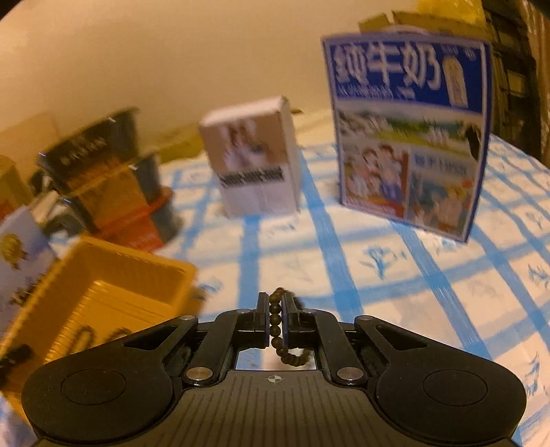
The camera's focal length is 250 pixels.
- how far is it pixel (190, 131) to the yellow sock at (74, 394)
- I don't see a yellow sock.
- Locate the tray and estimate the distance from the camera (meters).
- (113, 275), 0.322 metres
